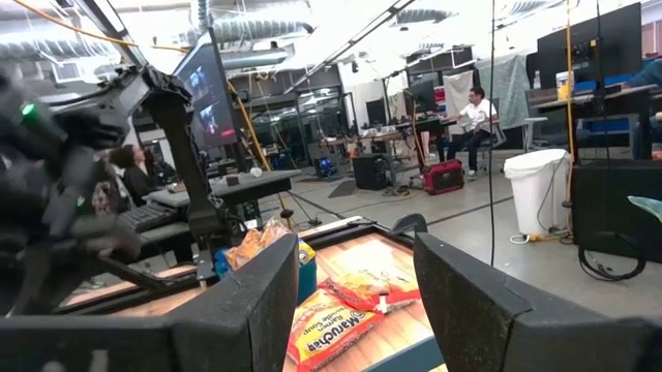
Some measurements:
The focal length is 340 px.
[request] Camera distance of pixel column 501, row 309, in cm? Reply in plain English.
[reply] In camera coordinates, pixel column 501, row 309 has a depth of 6.0 centimetres.
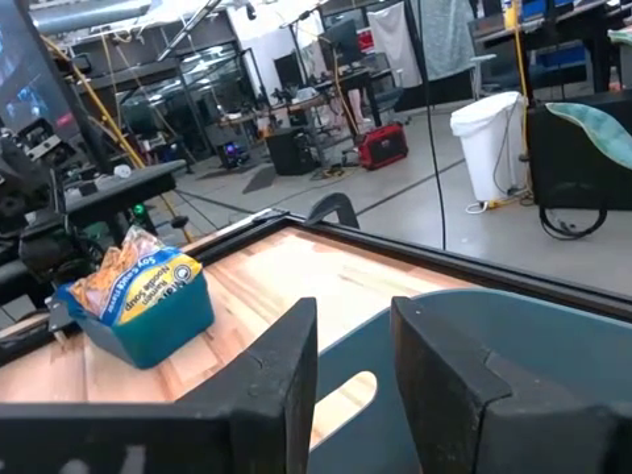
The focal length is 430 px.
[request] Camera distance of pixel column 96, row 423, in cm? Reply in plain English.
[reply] In camera coordinates, pixel column 96, row 423 has a depth of 3.5 centimetres.
